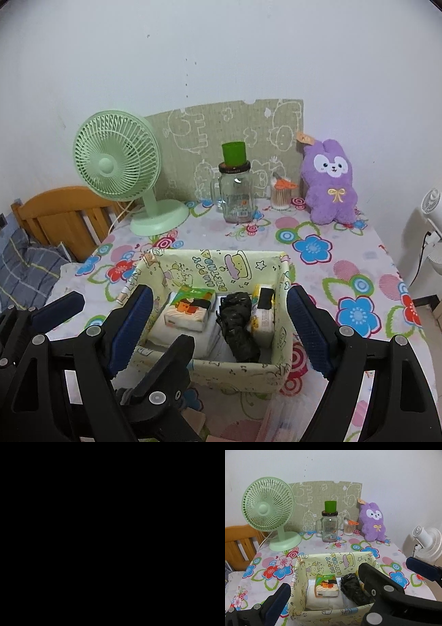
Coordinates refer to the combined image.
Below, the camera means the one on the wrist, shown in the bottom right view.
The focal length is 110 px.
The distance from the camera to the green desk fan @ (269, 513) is 0.318 m.
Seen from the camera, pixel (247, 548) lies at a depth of 0.561 m.
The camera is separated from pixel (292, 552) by 0.433 m.
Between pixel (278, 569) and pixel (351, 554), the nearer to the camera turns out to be pixel (351, 554).
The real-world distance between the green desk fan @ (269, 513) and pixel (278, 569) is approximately 0.202 m.
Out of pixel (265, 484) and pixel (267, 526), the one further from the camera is pixel (267, 526).
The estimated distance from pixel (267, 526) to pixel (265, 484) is 0.156 m.
